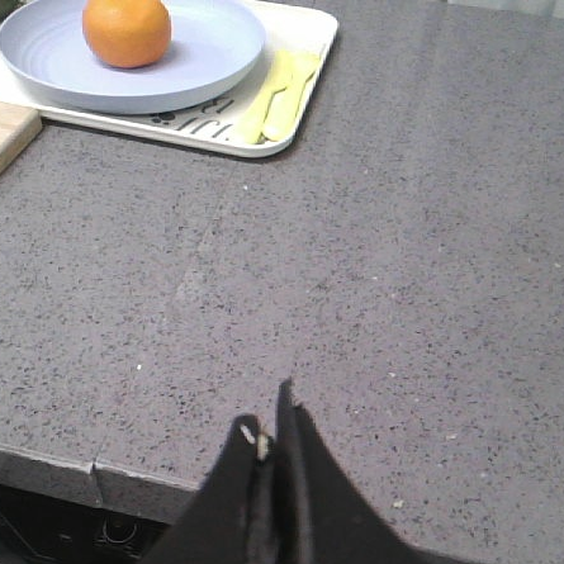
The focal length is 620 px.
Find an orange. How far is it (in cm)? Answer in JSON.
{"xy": [128, 32], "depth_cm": 50.2}
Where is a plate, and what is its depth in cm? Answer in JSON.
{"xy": [218, 37], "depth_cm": 59.4}
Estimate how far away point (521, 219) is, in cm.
42.9
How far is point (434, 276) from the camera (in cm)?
38.5
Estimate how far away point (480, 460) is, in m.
0.30
